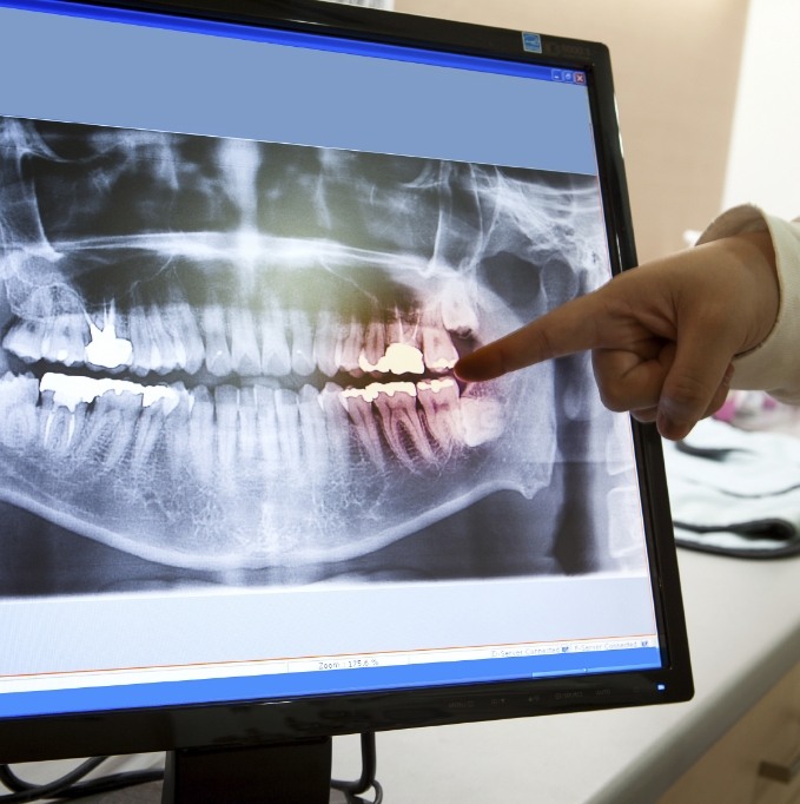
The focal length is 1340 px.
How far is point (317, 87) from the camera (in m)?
0.787
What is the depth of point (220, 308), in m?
0.746
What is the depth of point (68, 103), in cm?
72.9
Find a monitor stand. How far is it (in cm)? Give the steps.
Pixel: (250, 773)
Opposite edges: (164, 778), (330, 770)
Size in the image = √((330 − 164)² + (778 − 770)²) = 166 px
Actual size ≈ 9.5 cm
Distance from the camera = focal length × actual size ÷ size in the image = 1340 × 9.5 ÷ 166 = 76.7 cm
